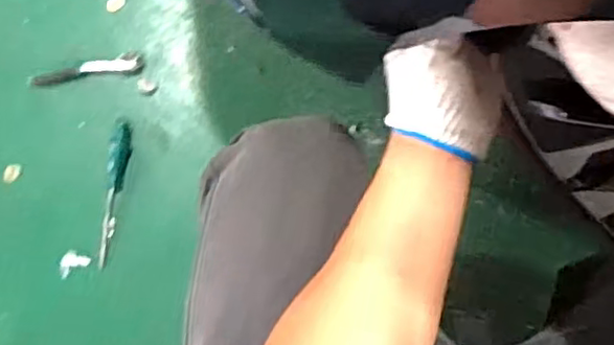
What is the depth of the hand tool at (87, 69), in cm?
88.5
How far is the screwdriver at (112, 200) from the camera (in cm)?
85.3
